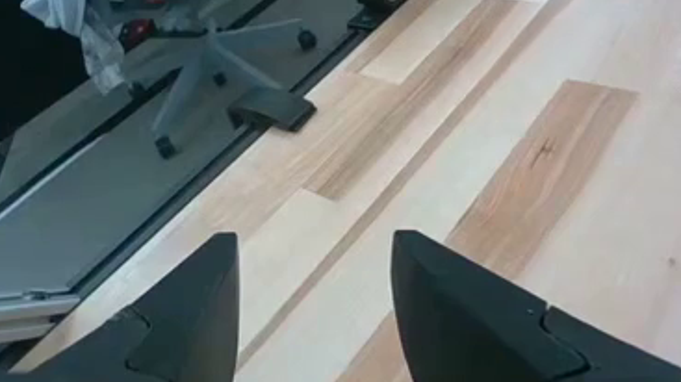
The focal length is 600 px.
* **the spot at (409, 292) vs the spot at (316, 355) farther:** The spot at (316, 355)
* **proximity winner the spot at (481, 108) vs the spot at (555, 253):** The spot at (555, 253)
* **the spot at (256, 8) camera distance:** 232.1 centimetres
